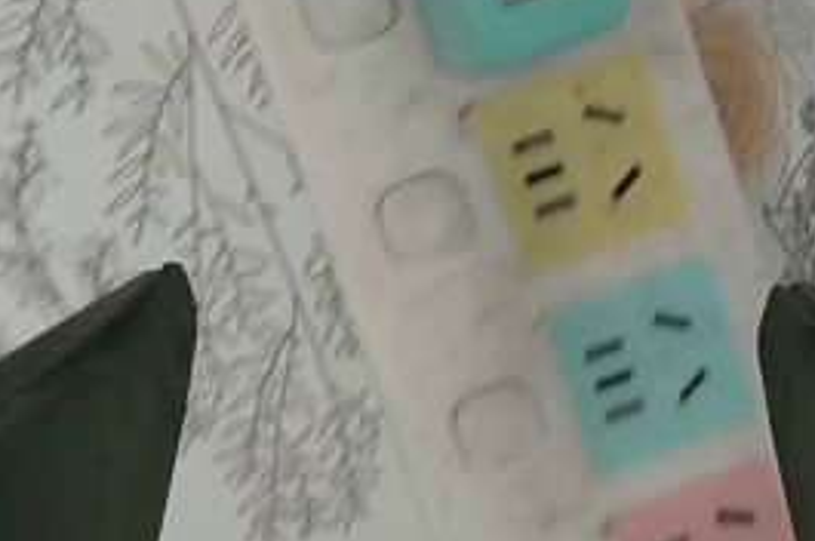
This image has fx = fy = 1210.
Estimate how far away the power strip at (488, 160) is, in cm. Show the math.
Real span ≈ 7.6 cm
Endpoints: (318, 217), (707, 88)
Span in the image = √((707 - 318)² + (217 - 88)²) = 410 px
Distance from the camera = focal length × real span / span in the image = 1210 × 7.6 / 410 = 22.4 cm
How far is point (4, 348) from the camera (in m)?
0.241
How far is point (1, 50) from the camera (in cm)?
23.7
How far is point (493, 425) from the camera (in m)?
0.226
